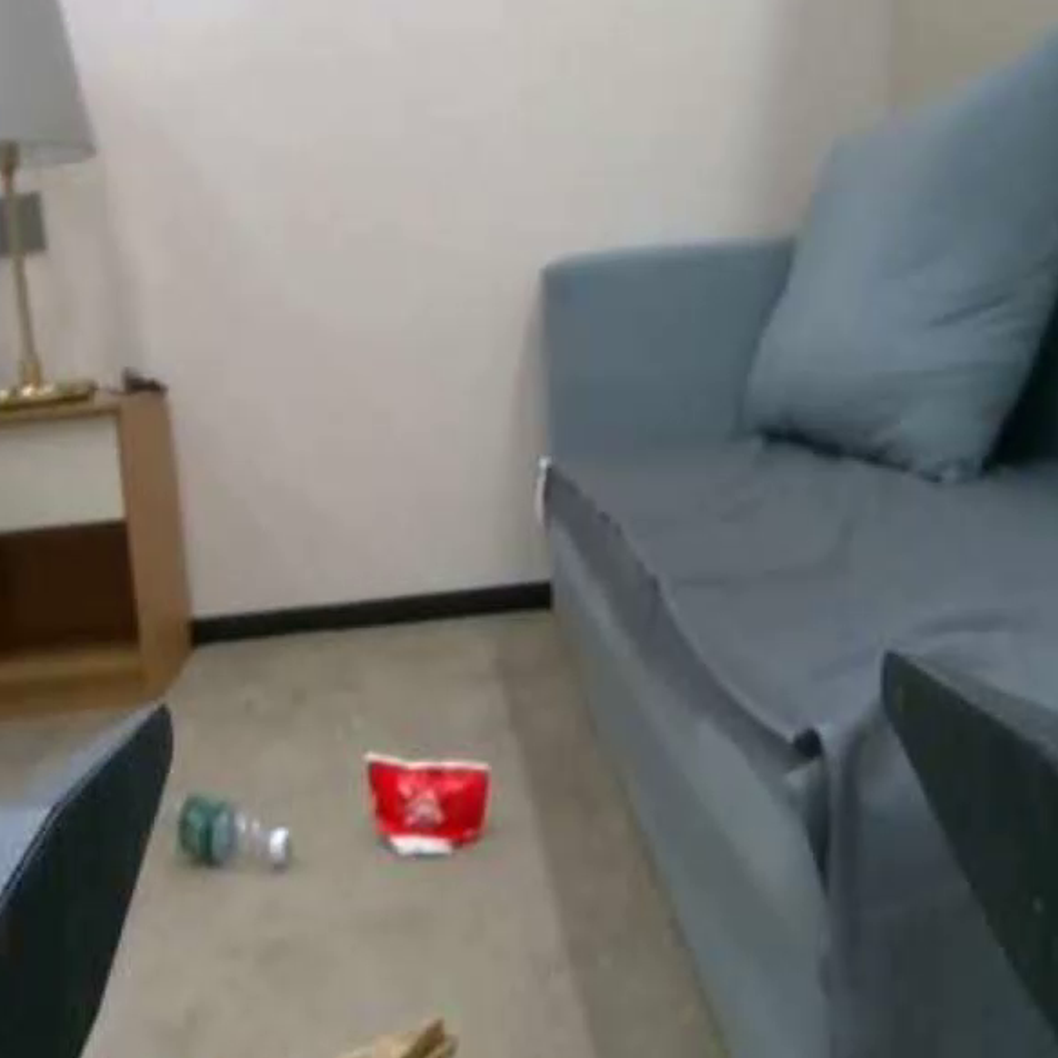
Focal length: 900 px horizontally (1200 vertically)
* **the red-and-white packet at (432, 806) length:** 14 centimeters
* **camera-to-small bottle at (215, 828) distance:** 115 centimeters
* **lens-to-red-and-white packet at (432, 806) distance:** 116 centimeters
